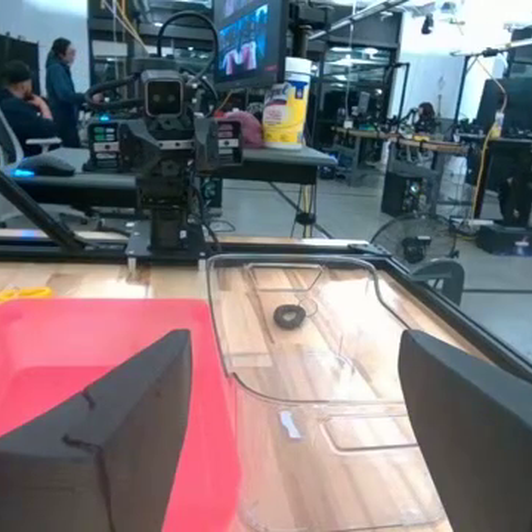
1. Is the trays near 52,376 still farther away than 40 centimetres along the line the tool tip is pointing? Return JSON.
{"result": false}
